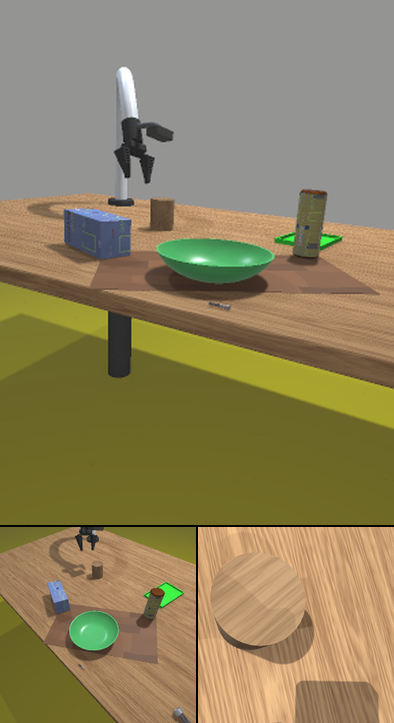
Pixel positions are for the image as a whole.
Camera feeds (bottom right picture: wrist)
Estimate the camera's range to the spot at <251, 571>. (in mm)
Roughly 148 mm.
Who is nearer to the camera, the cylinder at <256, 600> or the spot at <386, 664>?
It's the cylinder at <256, 600>.
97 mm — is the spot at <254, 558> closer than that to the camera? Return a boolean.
False
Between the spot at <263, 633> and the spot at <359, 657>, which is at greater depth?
I'd go with the spot at <359, 657>.
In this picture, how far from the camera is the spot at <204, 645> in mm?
Around 206 mm.
